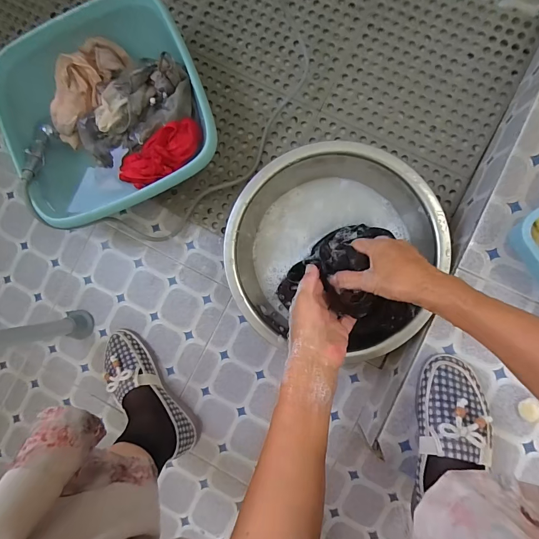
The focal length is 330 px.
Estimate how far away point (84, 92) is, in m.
0.540
